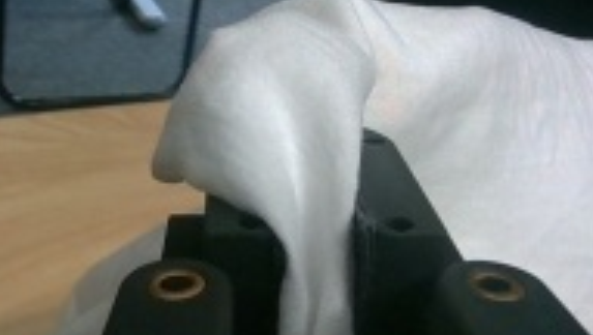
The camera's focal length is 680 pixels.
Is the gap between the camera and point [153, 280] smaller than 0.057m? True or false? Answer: false
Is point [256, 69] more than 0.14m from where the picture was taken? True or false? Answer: false
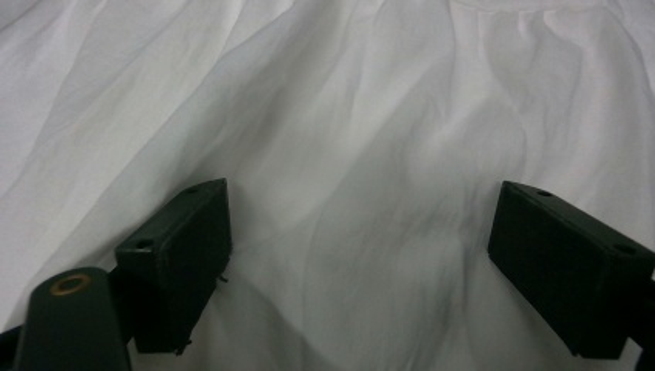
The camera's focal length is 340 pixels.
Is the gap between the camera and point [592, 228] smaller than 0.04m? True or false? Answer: false
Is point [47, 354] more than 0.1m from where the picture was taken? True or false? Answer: false
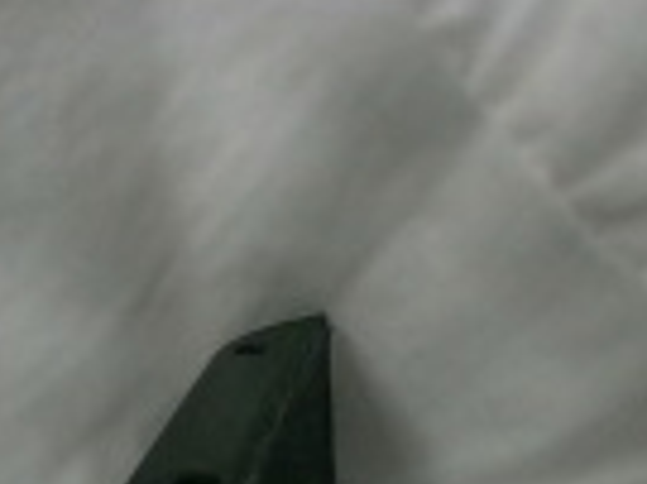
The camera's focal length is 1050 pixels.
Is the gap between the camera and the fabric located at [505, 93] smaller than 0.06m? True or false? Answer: false
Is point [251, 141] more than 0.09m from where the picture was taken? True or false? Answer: true
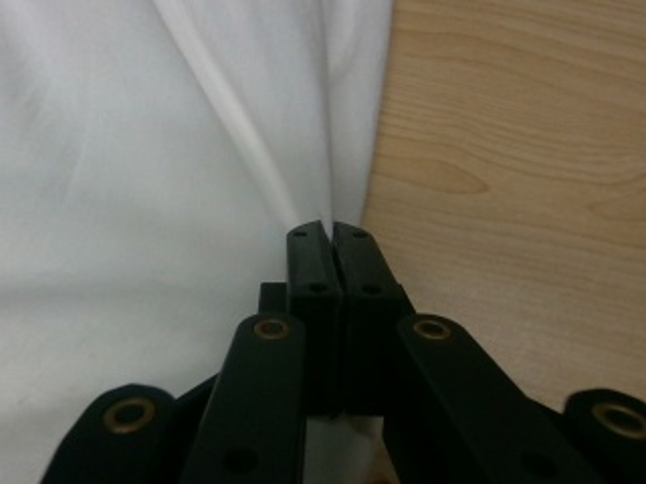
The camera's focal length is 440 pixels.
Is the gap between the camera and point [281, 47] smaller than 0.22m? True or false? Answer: true
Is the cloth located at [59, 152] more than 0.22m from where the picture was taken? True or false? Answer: false
